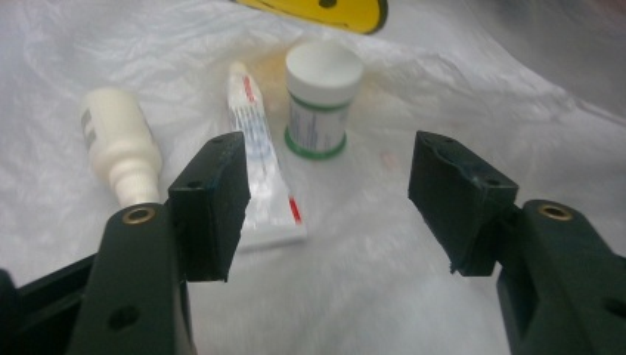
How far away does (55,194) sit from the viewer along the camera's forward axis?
0.511 ft

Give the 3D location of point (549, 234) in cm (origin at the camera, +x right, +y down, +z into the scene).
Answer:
(4.9, 1.2, 6.6)

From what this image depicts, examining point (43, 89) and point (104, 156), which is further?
point (43, 89)

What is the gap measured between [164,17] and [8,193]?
7.06 inches

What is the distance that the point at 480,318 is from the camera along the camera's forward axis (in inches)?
5.65

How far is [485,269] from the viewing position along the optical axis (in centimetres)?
8.4

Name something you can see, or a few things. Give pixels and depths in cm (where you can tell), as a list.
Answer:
- bottle [121, 151]: 15.1 cm
- tube [259, 161]: 17.4 cm
- jar [321, 101]: 16.0 cm
- disc [325, 12]

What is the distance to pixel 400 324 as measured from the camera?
13.9 cm

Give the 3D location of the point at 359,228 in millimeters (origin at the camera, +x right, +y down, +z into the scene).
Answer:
(24, 26, 165)

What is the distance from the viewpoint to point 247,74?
21.0 cm

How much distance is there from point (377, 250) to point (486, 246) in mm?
81

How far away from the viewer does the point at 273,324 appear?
13.4 cm

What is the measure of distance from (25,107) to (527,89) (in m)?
0.334

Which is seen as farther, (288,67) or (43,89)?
(43,89)

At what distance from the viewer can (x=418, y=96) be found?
22.7 centimetres

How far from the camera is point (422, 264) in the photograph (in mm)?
157

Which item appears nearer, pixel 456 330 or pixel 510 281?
pixel 510 281

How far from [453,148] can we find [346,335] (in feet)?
0.290
